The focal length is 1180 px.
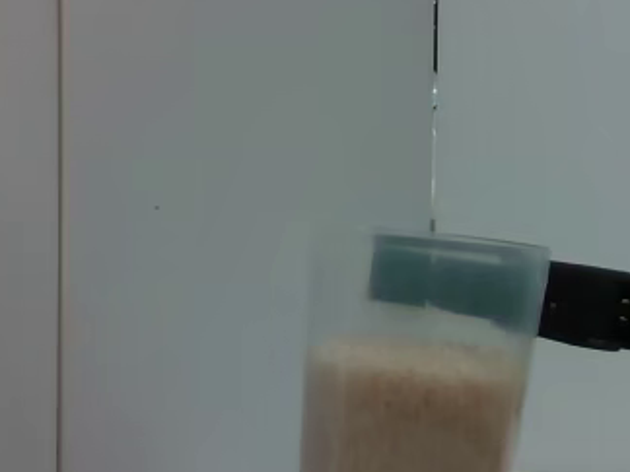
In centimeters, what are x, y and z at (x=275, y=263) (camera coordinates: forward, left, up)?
(79.2, 2.7, -1.8)

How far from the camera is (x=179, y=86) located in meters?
0.713

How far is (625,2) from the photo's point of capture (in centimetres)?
86.5

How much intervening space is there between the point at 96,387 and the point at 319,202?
0.238m

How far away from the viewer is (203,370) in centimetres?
73.5

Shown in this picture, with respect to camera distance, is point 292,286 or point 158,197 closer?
point 158,197

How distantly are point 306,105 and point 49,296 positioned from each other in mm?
260

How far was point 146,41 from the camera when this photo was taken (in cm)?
69.0

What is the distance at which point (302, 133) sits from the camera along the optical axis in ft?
2.670

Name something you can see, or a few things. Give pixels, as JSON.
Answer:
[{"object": "grain cup", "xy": [422, 368]}]

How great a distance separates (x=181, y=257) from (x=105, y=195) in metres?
0.073

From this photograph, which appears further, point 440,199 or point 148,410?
point 440,199

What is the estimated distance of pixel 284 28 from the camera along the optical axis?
0.796m

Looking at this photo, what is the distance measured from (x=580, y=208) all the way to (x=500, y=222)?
0.066m

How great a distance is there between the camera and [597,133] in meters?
0.877

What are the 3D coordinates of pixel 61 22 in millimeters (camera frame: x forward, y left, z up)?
(637, 136, 115)

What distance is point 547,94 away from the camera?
0.900 m

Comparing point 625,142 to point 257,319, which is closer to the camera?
point 257,319
